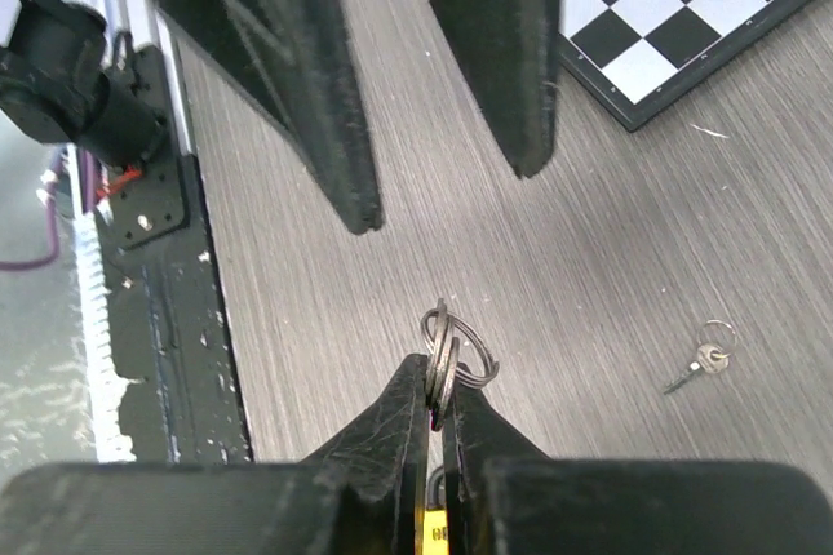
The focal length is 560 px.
Query: If the gripper needs to reach the key at pixel <712, 358>, does it go right or left from the camera's viewpoint?
Result: Right
Query: Counting everything to the gripper's left as seen by the camera, is the key at pixel <712, 358> one of the things counted?
Result: No
